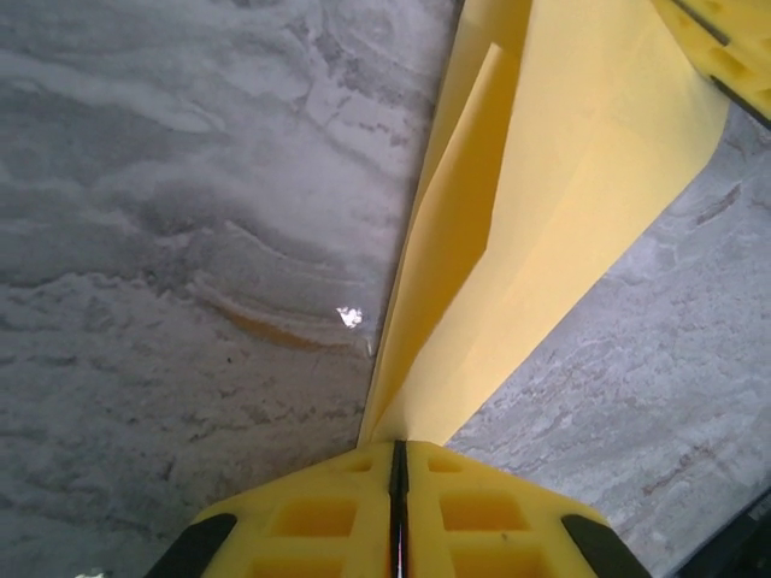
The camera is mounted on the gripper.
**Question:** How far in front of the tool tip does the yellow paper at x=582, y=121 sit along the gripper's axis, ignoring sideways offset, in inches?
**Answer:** about 1in

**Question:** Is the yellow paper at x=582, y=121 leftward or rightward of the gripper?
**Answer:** right

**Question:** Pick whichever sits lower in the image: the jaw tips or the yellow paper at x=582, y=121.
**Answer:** the jaw tips

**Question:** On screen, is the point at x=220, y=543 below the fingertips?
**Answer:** yes

